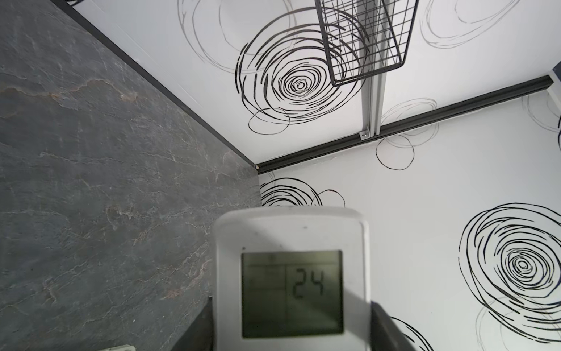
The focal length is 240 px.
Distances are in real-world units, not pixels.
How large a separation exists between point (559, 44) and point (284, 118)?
2.371ft

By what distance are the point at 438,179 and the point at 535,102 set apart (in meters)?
0.369

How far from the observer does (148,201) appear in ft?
1.200

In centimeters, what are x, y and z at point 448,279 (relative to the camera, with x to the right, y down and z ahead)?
(46.3, 26.7, 64.1)

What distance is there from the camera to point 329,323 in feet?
0.258

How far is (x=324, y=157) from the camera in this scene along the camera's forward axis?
2.811 feet

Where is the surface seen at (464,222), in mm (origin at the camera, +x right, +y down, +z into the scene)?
(529, 127, 666)

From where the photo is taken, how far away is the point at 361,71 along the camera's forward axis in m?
0.563

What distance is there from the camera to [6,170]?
0.742 feet

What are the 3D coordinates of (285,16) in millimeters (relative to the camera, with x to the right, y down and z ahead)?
(11, -258, 423)

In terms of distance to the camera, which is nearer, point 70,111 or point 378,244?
point 70,111

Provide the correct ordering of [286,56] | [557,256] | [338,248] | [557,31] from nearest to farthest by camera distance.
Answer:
[338,248] < [286,56] < [557,31] < [557,256]

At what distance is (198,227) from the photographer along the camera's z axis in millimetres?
461

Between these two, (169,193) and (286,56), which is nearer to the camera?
(169,193)

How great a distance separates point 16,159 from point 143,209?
0.141 metres

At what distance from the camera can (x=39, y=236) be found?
0.775 ft

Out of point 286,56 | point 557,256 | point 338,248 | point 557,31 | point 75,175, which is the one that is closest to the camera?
point 338,248

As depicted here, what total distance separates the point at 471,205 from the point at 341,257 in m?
0.801

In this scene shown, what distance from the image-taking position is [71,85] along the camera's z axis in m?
0.300

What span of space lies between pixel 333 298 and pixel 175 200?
393mm

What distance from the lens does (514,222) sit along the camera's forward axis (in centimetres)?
62.9

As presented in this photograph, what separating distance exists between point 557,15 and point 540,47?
104mm

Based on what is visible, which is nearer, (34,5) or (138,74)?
(34,5)
